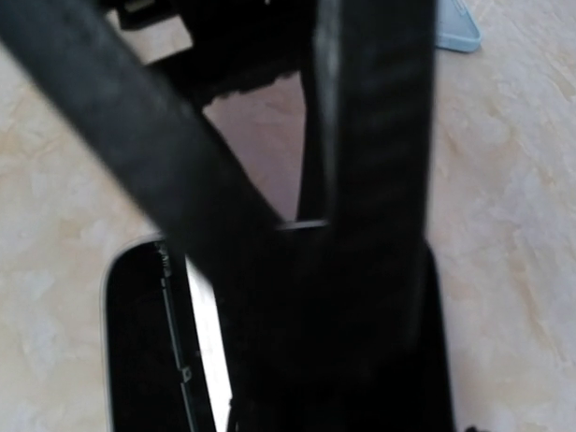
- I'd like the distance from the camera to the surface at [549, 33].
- It's roughly 39.2 centimeters from the lens.
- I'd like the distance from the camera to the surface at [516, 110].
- It's roughly 30.9 centimeters from the lens.
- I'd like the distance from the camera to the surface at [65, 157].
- It's roughly 19.4 centimeters from the lens.
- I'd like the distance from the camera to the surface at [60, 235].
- It's roughly 17.7 centimeters from the lens.
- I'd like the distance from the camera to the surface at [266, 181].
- It's roughly 21.8 centimeters from the lens.
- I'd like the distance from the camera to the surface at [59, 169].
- It's roughly 19.0 centimeters from the lens.
